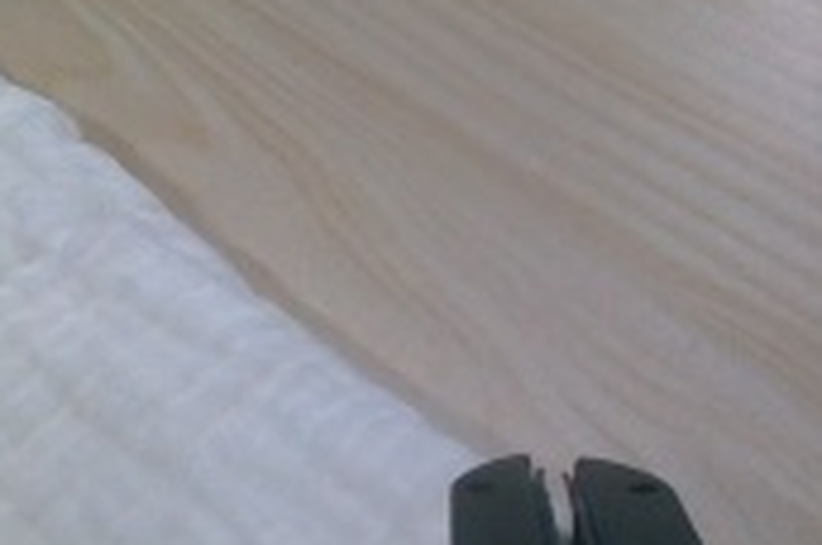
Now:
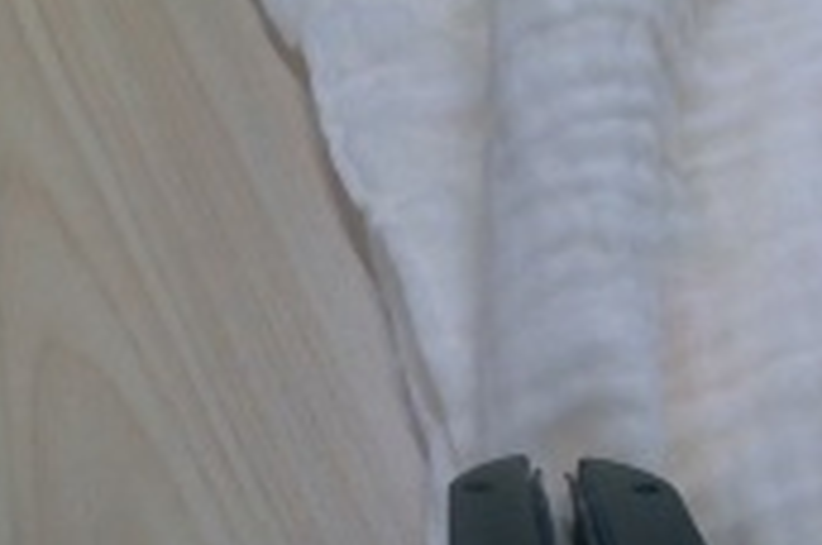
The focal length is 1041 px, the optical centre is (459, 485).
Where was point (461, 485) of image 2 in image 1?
on the gripper
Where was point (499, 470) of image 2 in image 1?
on the gripper
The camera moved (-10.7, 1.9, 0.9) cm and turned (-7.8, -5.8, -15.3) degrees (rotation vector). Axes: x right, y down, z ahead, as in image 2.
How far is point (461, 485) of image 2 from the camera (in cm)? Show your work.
Same point in image 1: it moves with the camera, so can't triangulate
Depth ≈ 9.7 cm
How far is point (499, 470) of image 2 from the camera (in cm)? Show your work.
Same point in image 1: it moves with the camera, so can't triangulate
Depth ≈ 9.9 cm
